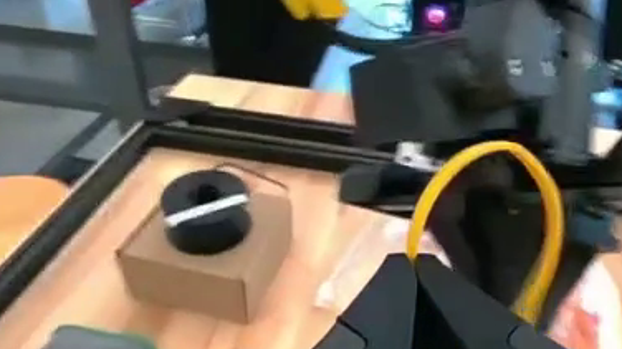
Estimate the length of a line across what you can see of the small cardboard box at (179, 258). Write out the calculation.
Actual span ≈ 13.0 cm
Opposite edges: (118, 258), (283, 258)
Span in pixels = 283 - 118 = 165 px
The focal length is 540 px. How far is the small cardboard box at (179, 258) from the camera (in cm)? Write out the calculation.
Depth = focal length * actual span / span in pixels = 540 * 13.0 / 165 = 42.5 cm
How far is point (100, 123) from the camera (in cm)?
219.5
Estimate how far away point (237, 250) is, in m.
0.418
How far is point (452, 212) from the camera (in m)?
0.218
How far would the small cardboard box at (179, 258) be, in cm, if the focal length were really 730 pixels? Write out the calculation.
Depth = focal length * actual span / span in pixels = 730 * 13.0 / 165 = 57.5 cm
